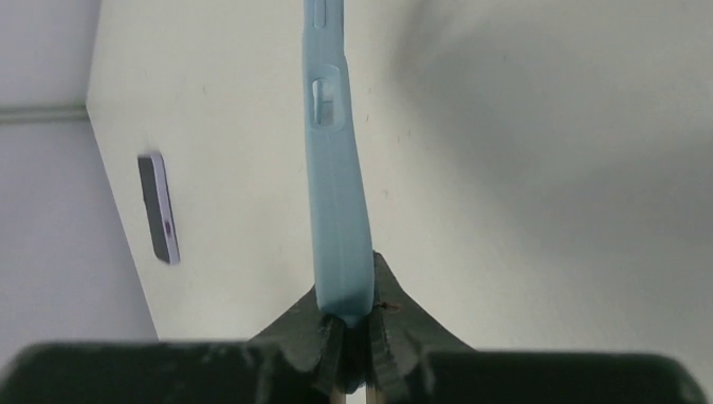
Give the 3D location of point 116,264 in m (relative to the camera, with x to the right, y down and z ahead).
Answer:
(-0.439, 0.116, 0.840)

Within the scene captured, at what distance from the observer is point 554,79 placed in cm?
19.2

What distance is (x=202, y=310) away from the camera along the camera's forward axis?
590 mm

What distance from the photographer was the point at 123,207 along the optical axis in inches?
32.69

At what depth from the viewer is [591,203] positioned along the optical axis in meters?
0.19

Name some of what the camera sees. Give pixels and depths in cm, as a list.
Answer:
- phone case (333, 160): 10.5 cm

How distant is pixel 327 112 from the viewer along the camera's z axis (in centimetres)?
11.6

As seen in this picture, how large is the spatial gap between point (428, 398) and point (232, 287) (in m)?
0.49

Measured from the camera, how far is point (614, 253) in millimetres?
185

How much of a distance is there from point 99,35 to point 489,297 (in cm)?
76.8

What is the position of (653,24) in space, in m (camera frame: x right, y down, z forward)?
(0.107, -0.064, 0.161)

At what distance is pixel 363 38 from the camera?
0.909 feet

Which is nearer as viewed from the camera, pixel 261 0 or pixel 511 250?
pixel 511 250

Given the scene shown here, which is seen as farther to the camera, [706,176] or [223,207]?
[223,207]

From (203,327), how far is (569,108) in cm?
54.1

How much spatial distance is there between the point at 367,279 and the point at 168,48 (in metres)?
0.51

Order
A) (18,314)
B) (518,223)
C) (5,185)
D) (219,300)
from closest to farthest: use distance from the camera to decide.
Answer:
(518,223) → (219,300) → (18,314) → (5,185)

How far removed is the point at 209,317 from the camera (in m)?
0.57
